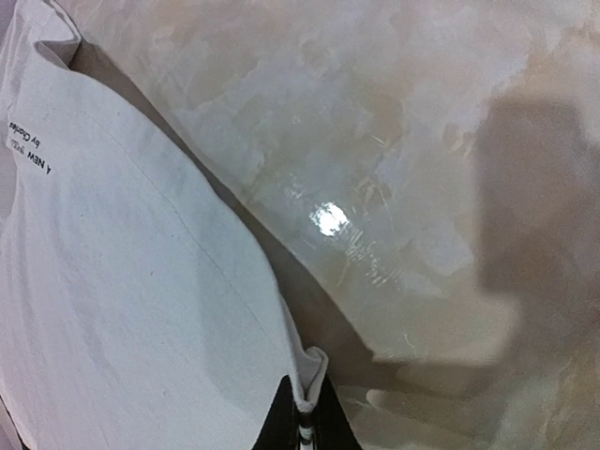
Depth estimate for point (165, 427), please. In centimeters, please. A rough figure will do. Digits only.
13
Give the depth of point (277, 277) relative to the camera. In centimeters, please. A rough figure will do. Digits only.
10
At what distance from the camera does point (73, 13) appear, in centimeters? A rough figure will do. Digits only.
15
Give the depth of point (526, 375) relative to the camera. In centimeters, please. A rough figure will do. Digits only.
7
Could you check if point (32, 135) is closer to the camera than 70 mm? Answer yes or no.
no
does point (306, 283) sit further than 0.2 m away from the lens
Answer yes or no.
no
